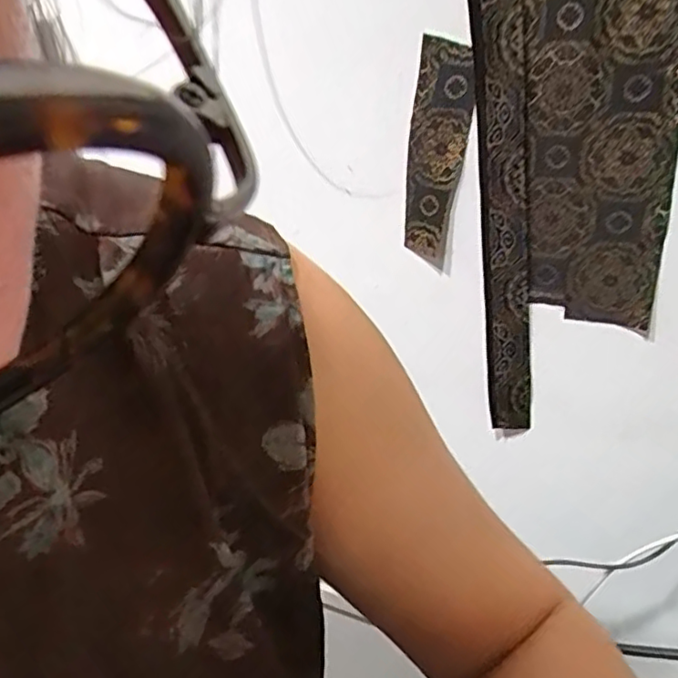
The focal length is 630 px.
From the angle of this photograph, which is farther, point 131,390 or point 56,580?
point 131,390

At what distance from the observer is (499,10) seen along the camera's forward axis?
449 millimetres

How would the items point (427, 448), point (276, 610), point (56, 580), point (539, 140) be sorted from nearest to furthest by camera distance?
point (56, 580), point (276, 610), point (427, 448), point (539, 140)

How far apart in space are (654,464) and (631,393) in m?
0.062

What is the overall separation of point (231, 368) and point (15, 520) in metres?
0.082

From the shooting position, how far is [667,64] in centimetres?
45.2

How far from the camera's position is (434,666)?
332 mm

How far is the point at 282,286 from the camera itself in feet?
0.780

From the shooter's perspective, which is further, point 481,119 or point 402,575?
point 481,119

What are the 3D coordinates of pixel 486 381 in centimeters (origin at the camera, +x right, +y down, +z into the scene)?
(13.2, 3.8, 56.4)

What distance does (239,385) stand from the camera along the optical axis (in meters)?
0.226

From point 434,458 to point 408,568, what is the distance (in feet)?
0.210

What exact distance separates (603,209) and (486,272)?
4.05 inches

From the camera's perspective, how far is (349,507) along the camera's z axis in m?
0.331

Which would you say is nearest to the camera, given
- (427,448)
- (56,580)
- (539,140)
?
(56,580)

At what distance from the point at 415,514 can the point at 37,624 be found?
0.189 m

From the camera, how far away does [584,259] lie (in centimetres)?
50.3

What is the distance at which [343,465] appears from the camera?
323 mm

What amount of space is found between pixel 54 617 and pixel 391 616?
19.3 cm

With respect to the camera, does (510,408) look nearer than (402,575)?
No

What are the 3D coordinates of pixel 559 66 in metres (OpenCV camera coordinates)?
(0.160, -0.197, 0.455)

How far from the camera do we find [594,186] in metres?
0.475

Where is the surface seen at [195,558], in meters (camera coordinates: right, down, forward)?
(-0.050, 0.076, 0.220)
